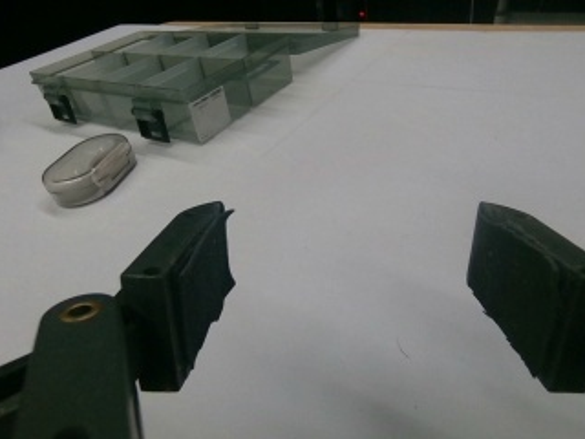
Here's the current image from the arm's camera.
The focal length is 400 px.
- Which object lies further away from the lens, the spot at (19, 55) or the spot at (286, 218)? Answer in a sentence.
- Between the spot at (19, 55) and the spot at (286, 218), the greater distance from the camera belongs to the spot at (19, 55).
- how far away is the spot at (289, 92) from the spot at (19, 55)
Answer in a sentence.
- Taking depth into account, the spot at (19, 55) and the spot at (289, 92) are 73.7 cm apart.
- How much distance lies between the spot at (286, 218) and the spot at (11, 220), point to point? Answer in a sentence.
- As the crow flies, the spot at (286, 218) to the spot at (11, 220) is 17.3 cm.
- From the camera, how far is the spot at (11, 220)? Tell me briefly.
- The depth of the spot at (11, 220) is 25.2 cm.
- Please report the distance between the lens and the spot at (37, 35). Answer in a sentence.
- Relative to the camera, the spot at (37, 35) sits at a depth of 83.9 cm.
- How far apart are the spot at (105, 229) and the spot at (37, 35) in real space, point to point? Answer in a sentence.
- The real-world distance between the spot at (105, 229) and the spot at (37, 35) is approximately 83.0 cm.
